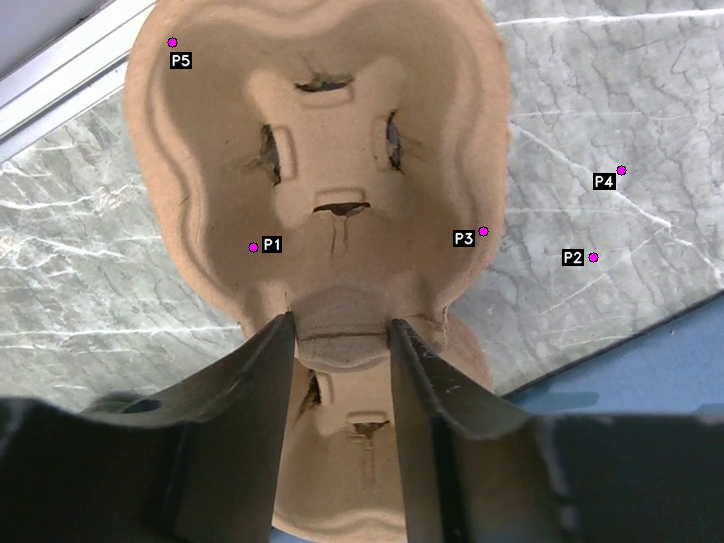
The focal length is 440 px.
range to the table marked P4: 18.9 cm.
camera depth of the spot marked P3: 13.5 cm.
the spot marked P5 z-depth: 11.8 cm.
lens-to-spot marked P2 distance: 20.5 cm.
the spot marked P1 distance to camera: 15.8 cm.
